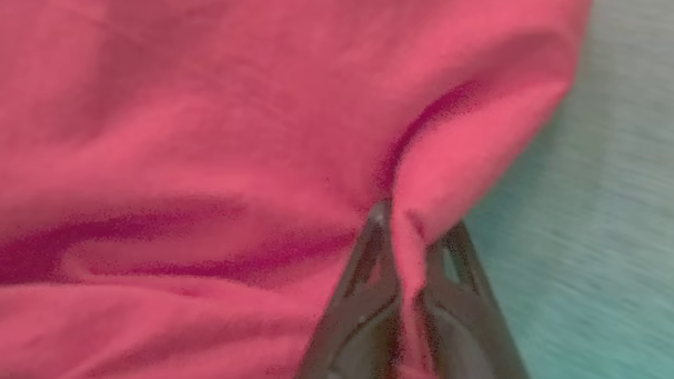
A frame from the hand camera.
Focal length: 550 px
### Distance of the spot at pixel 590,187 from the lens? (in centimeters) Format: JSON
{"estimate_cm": 10.8}

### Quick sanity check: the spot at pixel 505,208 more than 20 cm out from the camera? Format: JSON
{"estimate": false}

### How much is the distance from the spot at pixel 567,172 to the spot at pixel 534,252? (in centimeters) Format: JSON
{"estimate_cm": 1.9}

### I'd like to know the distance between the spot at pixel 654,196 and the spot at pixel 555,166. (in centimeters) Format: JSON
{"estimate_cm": 2.0}

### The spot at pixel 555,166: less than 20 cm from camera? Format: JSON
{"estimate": true}

